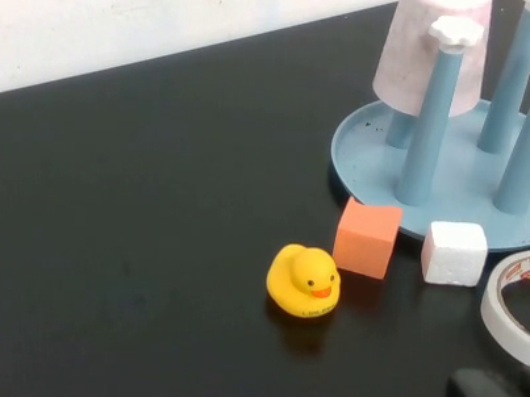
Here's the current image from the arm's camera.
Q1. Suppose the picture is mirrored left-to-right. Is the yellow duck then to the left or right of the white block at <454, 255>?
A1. right

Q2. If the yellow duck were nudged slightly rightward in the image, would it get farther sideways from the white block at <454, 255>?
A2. no

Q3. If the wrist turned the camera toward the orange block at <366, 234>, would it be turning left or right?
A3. right

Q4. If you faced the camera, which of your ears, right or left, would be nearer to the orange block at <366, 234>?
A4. left

